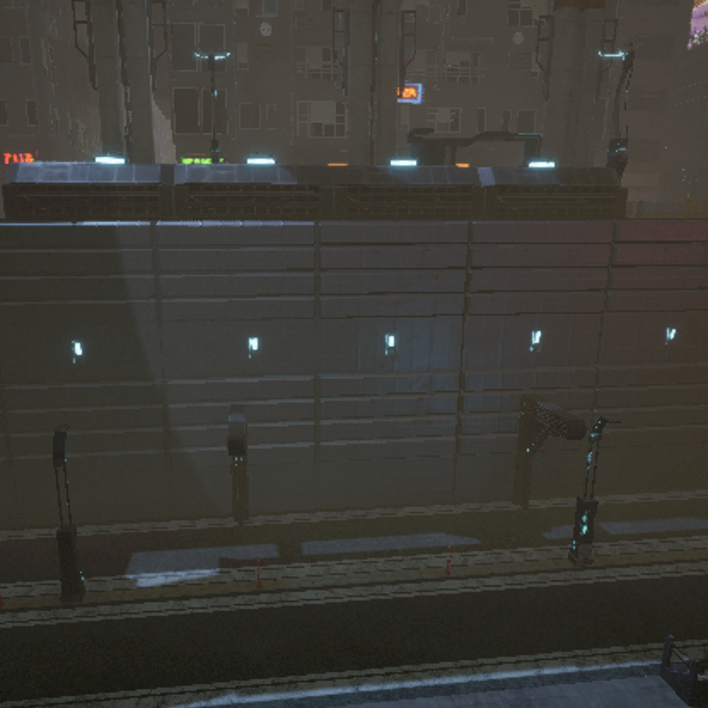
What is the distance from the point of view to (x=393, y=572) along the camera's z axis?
756 inches

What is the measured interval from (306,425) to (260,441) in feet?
6.43

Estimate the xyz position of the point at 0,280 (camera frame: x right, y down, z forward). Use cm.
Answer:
(-1277, -264, 1855)

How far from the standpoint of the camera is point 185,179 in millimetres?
19791

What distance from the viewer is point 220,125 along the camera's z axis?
28.0 metres

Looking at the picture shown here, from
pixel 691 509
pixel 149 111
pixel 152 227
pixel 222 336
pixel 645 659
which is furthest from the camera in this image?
pixel 691 509

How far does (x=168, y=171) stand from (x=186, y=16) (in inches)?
469

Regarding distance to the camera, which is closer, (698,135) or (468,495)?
(468,495)

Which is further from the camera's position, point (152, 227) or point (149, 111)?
point (149, 111)

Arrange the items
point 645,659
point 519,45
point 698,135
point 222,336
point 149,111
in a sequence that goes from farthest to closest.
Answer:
point 698,135
point 519,45
point 149,111
point 222,336
point 645,659

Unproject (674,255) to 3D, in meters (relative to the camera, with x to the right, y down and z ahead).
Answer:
(12.92, -4.04, 23.61)

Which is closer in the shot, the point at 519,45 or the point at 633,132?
the point at 519,45

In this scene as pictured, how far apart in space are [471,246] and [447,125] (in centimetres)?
1323

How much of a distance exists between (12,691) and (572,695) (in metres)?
14.4

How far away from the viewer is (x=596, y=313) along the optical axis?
23574 millimetres

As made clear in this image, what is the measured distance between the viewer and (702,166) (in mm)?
34360

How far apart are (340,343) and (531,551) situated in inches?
415

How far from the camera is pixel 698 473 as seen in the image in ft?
87.1

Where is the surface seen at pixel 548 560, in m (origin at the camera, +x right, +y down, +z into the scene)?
(6.86, 7.43, 20.39)

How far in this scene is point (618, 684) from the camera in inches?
591

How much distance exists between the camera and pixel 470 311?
22.4m

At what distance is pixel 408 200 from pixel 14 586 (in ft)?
64.9

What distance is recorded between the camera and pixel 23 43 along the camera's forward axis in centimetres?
2665
